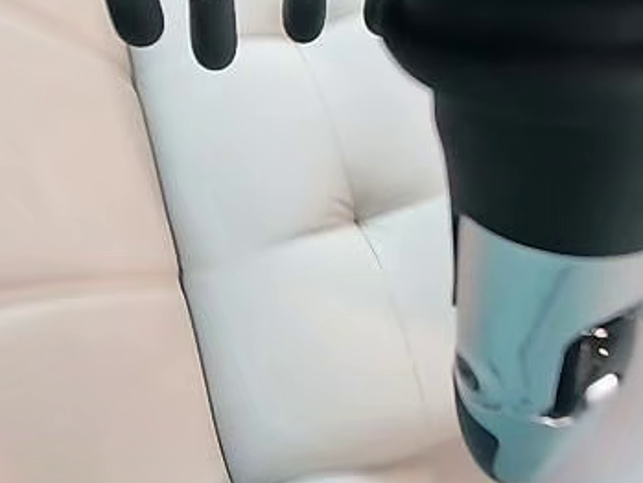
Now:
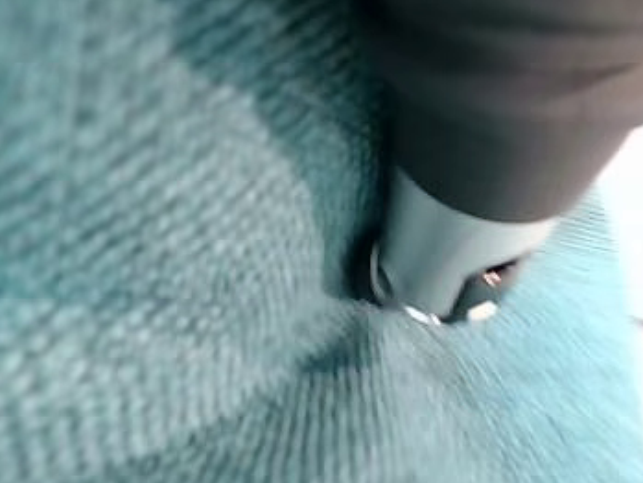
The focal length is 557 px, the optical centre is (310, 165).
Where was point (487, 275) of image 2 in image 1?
on the gripper
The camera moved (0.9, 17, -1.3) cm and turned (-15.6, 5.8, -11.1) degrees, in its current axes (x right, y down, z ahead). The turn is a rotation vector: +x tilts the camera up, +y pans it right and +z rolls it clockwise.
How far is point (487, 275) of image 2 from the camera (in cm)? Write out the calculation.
Match in image 1: it moves with the camera, so can't triangulate
Depth by eye ≈ 8.8 cm
